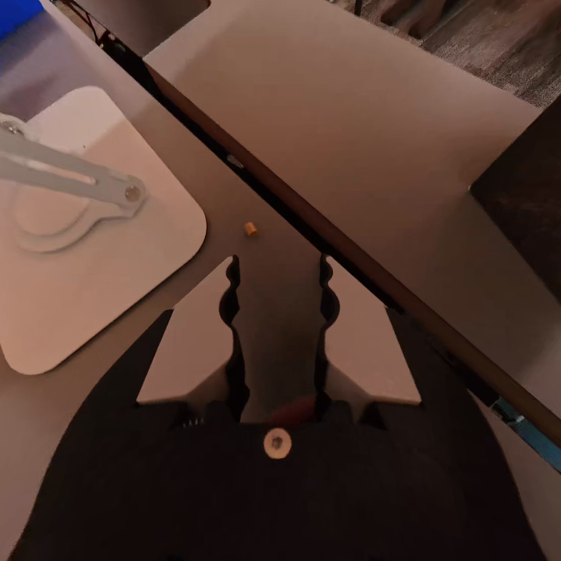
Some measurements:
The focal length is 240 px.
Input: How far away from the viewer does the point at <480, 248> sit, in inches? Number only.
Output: 5.6
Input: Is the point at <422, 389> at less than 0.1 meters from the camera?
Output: Yes
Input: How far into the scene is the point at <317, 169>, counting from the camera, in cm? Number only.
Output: 17.4
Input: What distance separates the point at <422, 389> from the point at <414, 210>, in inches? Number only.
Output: 5.1
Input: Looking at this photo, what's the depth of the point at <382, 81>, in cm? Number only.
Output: 18.6
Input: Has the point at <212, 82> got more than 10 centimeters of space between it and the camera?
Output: Yes
